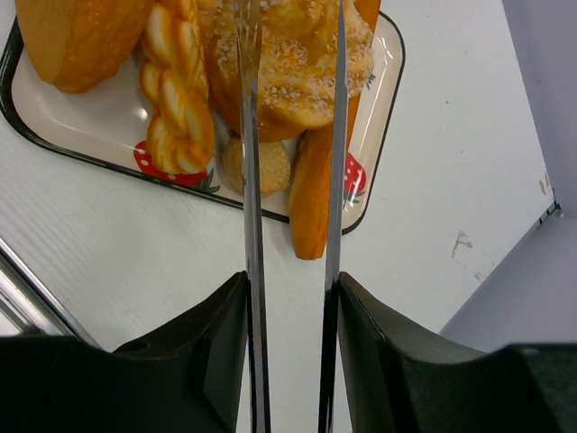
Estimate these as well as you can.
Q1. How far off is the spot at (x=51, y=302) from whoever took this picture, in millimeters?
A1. From the viewpoint of this photo, the spot at (x=51, y=302) is 292 millimeters away.

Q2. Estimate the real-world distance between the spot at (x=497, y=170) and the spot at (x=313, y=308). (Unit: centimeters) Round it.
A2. Going straight from the spot at (x=497, y=170) to the spot at (x=313, y=308) covers 39 centimeters.

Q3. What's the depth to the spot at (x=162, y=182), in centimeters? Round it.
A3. The spot at (x=162, y=182) sits 31 centimeters from the camera.

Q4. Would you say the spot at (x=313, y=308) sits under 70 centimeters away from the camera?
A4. Yep.

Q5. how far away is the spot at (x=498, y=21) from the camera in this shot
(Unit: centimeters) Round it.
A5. The range from the camera to the spot at (x=498, y=21) is 54 centimeters.

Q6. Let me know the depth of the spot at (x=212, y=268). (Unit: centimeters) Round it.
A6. From the viewpoint of this photo, the spot at (x=212, y=268) is 36 centimeters away.

